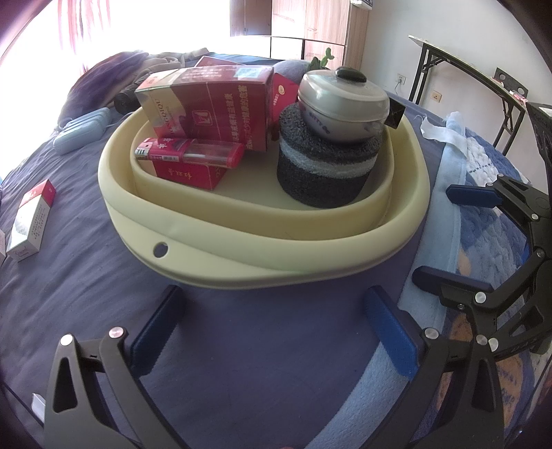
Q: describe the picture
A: A pale yellow basin full of red boxes and other small items sits on a dark blue cloth, with black gripper fingers in front and another black gripper at the right.
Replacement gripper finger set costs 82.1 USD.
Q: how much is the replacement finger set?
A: 82.1 USD
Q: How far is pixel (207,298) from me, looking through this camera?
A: 112 millimetres
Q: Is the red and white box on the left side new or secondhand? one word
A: Unknown
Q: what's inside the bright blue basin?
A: The basin is actually pale yellow, and it holds red boxes, a red tube-like item and a dark round stack with a light top.
